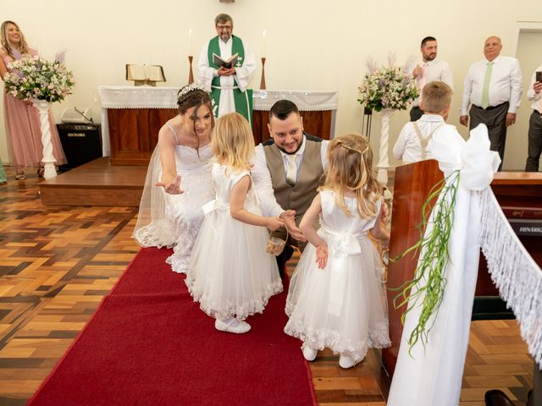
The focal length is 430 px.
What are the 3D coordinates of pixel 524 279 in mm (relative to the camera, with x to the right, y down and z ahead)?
(700, 212, 1191)

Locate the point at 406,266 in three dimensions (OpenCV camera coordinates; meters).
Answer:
(0.60, 0.28, 1.92)

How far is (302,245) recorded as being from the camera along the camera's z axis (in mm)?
2883

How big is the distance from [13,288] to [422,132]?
3344 mm

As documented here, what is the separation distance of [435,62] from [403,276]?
5.69m

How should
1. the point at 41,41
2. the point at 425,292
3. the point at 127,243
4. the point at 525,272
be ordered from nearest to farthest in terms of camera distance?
the point at 525,272, the point at 425,292, the point at 127,243, the point at 41,41

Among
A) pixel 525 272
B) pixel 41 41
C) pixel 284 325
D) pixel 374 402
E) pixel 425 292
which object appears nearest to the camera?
pixel 525 272

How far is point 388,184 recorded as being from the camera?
261 inches

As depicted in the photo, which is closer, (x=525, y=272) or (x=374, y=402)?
(x=525, y=272)

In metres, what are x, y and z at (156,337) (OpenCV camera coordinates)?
(-0.64, 0.75, 2.42)

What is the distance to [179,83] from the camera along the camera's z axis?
7637mm

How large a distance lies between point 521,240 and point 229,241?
56.2 inches

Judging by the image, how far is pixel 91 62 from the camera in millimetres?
7461

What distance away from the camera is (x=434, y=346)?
1489mm

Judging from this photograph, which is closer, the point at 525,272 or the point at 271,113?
the point at 525,272

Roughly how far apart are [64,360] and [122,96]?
477 centimetres

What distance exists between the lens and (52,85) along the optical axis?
5.62m

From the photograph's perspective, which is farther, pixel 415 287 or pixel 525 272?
pixel 415 287

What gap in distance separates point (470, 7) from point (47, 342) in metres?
8.14

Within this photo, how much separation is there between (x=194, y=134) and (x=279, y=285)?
153 cm

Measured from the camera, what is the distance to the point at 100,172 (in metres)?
5.84

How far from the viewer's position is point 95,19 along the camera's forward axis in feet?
24.1

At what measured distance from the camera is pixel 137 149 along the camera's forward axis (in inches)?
254
